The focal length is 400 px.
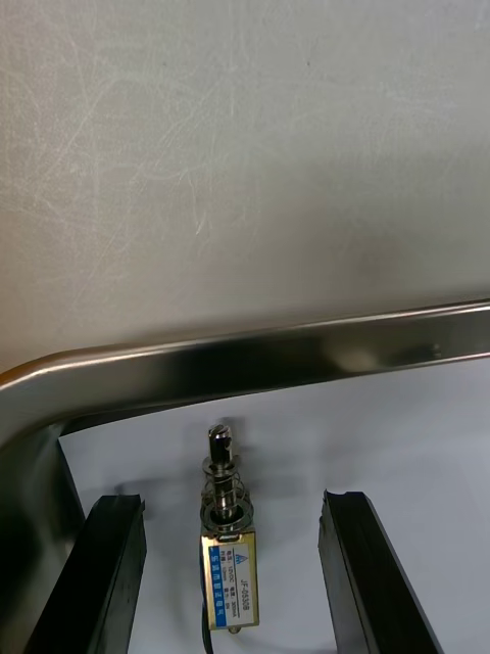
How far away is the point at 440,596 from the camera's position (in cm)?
12.8

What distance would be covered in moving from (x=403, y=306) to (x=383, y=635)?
7.1 cm

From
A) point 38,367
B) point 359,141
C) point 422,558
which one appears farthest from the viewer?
point 422,558

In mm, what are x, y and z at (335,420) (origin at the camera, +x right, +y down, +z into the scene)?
(27, 28, 107)

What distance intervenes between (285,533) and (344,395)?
0.045 meters

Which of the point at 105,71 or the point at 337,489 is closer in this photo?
the point at 105,71

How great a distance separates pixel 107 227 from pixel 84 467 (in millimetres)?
60

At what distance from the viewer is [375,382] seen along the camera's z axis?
106 millimetres

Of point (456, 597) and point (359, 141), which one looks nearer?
point (359, 141)

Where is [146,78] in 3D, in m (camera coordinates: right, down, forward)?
(-0.019, -0.051, 0.085)

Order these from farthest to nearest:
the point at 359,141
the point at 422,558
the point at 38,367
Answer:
the point at 422,558 > the point at 359,141 > the point at 38,367

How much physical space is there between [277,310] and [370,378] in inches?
1.23

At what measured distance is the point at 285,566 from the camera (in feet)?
0.384

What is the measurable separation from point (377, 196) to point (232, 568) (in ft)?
0.317

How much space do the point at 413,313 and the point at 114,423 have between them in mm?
73

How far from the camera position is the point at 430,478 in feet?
0.381

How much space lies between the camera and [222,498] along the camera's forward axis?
0.098 m

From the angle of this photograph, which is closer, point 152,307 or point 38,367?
point 38,367

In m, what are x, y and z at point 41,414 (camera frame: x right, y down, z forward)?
(-0.033, 0.017, 0.068)

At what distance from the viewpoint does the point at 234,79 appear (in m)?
0.087

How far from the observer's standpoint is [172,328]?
99 millimetres

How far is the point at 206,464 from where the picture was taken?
10.1 centimetres

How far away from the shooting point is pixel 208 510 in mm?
100
